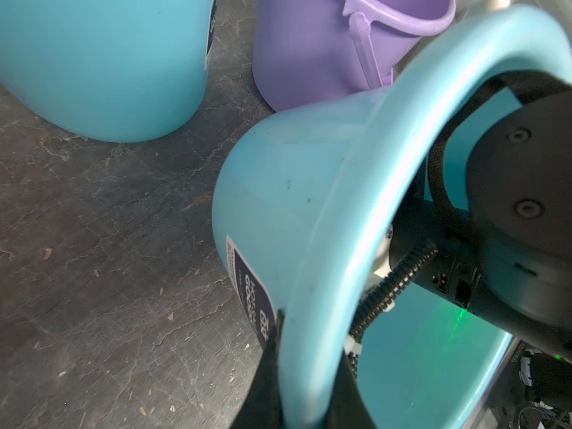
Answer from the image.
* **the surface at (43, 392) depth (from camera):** 194 mm
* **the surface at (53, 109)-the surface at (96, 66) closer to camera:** the surface at (96, 66)
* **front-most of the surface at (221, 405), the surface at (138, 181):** the surface at (221, 405)
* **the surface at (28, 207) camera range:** 223 mm
